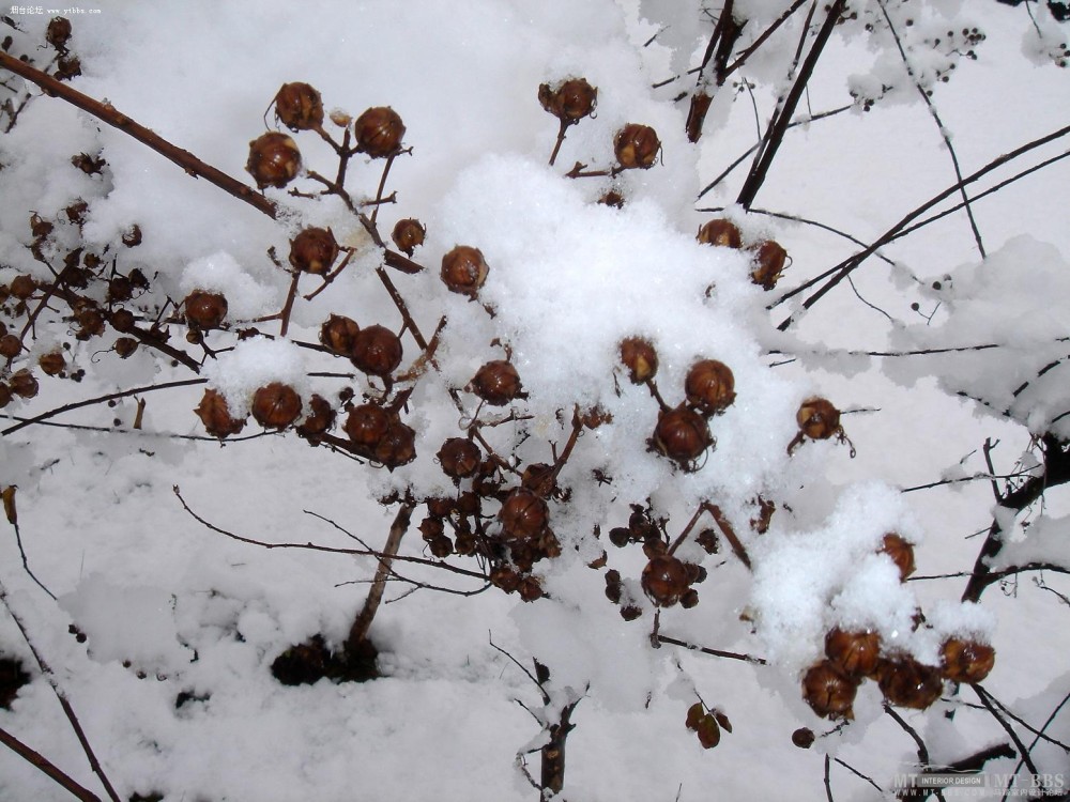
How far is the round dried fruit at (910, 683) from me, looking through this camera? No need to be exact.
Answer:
13 cm.
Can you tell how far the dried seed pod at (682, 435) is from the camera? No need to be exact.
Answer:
15 cm.
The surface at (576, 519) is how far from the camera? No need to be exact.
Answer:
21 cm.
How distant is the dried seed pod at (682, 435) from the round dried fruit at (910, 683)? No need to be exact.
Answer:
6 cm.
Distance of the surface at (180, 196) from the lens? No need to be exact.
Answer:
21 cm.
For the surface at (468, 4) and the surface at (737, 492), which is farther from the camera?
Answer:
The surface at (468, 4).
